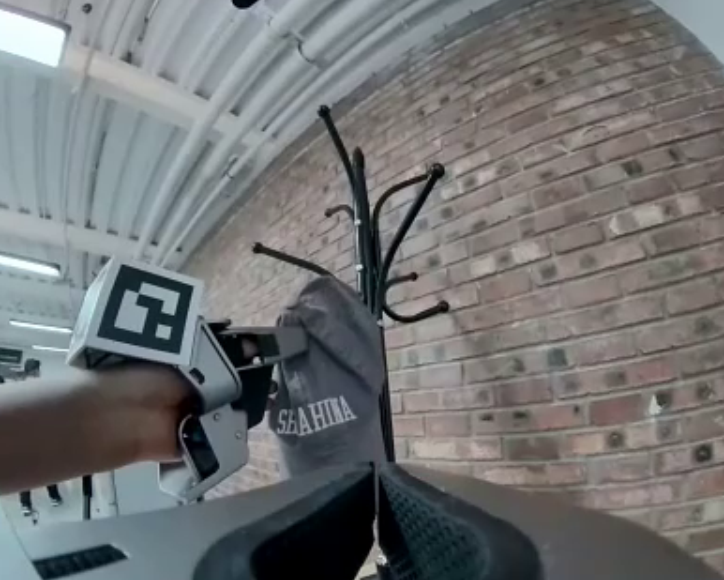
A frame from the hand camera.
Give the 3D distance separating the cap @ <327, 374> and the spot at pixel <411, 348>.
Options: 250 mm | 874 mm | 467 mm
467 mm
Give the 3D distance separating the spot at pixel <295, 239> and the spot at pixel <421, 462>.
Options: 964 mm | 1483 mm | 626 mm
964 mm
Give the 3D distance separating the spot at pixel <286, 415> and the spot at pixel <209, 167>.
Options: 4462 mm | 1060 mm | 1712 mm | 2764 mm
1712 mm
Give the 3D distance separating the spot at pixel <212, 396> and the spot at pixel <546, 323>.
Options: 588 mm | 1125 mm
588 mm
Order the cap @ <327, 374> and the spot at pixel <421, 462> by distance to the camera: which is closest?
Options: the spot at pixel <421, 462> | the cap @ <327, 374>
the cap @ <327, 374>
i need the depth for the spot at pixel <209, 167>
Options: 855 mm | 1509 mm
1509 mm
